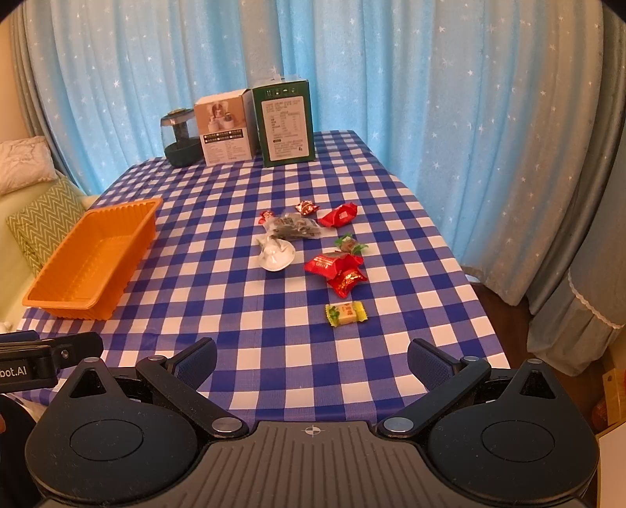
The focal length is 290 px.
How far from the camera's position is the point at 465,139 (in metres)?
0.812

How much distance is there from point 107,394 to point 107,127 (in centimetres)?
150.7

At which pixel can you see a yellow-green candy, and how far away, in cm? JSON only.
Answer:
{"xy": [345, 313], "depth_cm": 33.6}

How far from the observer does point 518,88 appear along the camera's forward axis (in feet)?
2.140

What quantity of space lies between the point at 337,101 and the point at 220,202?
0.543 meters

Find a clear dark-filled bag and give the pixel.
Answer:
[294,229]

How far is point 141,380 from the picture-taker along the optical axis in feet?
0.241

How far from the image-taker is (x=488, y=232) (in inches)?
43.79

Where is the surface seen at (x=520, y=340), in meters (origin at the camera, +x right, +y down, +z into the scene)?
(0.963, 0.326, 1.078)

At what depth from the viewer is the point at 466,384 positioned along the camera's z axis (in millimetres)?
69

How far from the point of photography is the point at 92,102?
916 mm

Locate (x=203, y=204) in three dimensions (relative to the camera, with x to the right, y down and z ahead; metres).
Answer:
(-0.229, -0.138, 0.575)

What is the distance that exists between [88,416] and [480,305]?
15.55 inches

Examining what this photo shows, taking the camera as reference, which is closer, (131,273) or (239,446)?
(239,446)

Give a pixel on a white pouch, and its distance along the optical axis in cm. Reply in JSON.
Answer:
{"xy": [276, 254], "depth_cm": 40.0}

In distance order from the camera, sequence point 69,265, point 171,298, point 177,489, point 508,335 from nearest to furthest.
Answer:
1. point 177,489
2. point 171,298
3. point 69,265
4. point 508,335

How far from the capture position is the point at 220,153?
2.362 feet

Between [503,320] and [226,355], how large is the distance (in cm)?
132.9

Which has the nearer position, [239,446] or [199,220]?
[239,446]

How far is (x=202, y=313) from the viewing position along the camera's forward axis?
14.45 inches
